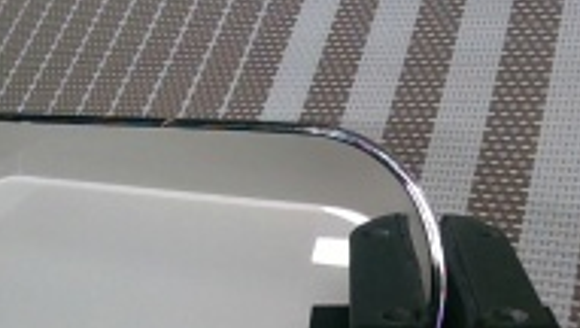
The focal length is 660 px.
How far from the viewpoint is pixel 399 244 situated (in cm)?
9.2

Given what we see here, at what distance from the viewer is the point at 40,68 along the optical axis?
0.719 ft

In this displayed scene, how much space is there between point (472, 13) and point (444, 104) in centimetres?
2.5

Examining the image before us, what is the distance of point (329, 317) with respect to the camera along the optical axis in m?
0.09

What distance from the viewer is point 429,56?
0.495 feet

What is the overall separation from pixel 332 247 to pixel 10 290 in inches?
3.54

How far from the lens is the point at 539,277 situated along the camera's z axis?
4.43 inches

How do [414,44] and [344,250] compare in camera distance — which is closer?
[344,250]

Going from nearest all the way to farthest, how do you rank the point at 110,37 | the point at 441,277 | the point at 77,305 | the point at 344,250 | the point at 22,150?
1. the point at 441,277
2. the point at 344,250
3. the point at 77,305
4. the point at 22,150
5. the point at 110,37

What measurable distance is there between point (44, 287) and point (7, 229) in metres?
0.03

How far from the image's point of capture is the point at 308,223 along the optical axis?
0.421ft

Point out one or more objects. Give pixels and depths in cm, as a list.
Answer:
- tray (74, 311): 14.9 cm

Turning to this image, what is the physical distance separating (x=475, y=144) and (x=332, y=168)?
0.04 metres

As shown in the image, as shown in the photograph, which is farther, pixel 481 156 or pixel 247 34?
pixel 247 34

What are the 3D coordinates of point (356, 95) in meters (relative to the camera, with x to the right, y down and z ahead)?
(0.016, -0.016, 0.155)

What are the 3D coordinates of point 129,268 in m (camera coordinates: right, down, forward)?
(-0.035, 0.023, 0.148)

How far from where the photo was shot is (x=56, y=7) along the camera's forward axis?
234mm

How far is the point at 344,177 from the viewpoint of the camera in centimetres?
11.7
